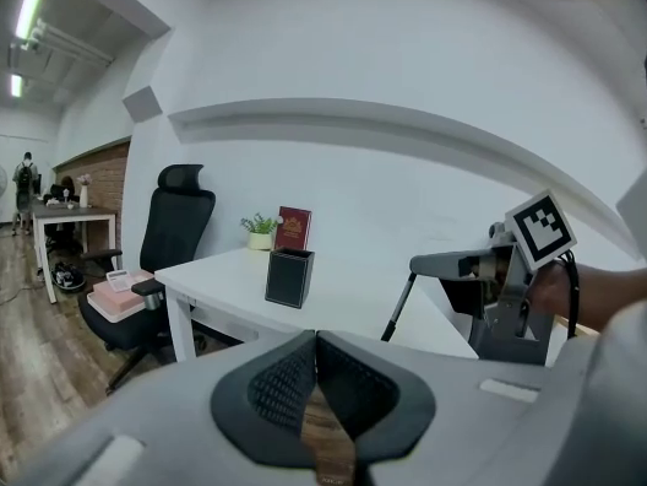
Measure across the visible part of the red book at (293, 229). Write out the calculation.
True span ≈ 15.3 cm
Edges: (277, 227), (308, 231)
Apparent span = sqrt((308 - 277)^2 + (231 - 227)^2) = 31 px
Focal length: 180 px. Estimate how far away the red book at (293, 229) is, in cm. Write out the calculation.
Distance = focal length * true span / apparent span = 180 * 15.3 / 31 = 88.8 cm
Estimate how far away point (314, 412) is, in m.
0.77
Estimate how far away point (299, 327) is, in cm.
34.0
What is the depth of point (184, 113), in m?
0.86
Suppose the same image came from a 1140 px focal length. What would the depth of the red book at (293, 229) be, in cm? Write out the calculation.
Distance = focal length * true span / apparent span = 1140 * 15.3 / 31 = 562.6 cm
